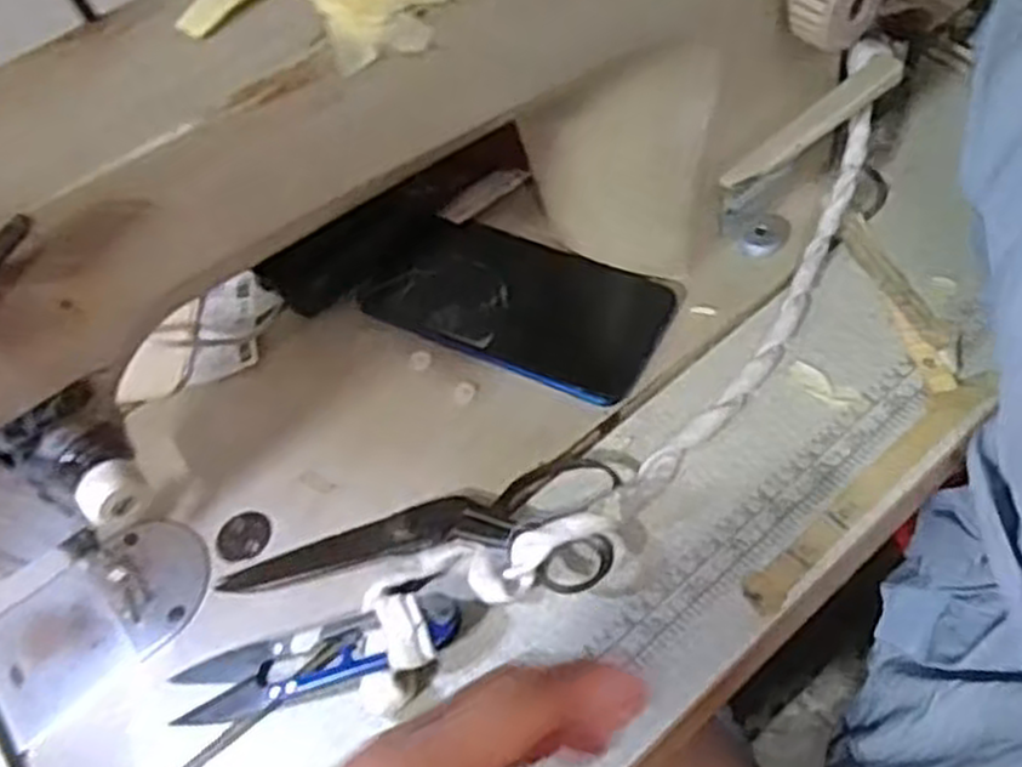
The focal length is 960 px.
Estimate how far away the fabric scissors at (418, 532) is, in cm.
40.2
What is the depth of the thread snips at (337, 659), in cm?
38.3
